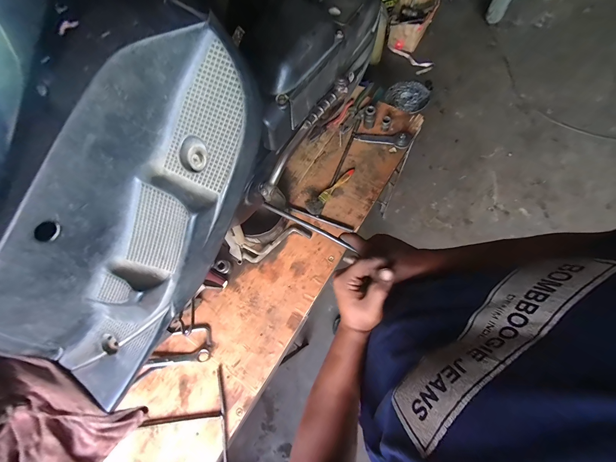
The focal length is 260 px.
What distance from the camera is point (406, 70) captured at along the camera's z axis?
5.414 ft

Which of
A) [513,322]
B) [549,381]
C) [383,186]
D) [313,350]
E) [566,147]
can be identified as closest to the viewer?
[549,381]

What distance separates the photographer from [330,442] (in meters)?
0.310

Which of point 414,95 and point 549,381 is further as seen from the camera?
point 414,95

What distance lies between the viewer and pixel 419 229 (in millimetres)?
1336

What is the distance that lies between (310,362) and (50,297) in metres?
1.149

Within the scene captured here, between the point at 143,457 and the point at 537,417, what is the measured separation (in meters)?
0.704

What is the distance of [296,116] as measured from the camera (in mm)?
349

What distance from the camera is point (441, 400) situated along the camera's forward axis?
0.643 feet

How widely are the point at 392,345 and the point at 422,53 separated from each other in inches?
78.05

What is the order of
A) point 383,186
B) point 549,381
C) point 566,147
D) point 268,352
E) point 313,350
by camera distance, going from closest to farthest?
1. point 549,381
2. point 268,352
3. point 383,186
4. point 313,350
5. point 566,147

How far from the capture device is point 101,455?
0.355 metres

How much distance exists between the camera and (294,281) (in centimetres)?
62.3

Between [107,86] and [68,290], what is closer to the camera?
[107,86]

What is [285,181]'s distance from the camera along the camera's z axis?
2.292 feet

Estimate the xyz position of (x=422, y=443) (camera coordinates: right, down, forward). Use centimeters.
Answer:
(8.2, 15.2, 18.7)

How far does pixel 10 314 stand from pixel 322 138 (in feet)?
2.175

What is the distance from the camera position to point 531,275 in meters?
0.238

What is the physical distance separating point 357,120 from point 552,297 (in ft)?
2.050

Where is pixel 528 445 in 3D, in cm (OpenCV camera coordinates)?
(12.5, 12.2, 14.9)

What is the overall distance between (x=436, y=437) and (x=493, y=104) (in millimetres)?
1914

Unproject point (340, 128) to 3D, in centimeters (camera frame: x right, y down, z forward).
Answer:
(8.7, -28.0, 71.7)

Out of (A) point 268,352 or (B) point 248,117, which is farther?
(A) point 268,352
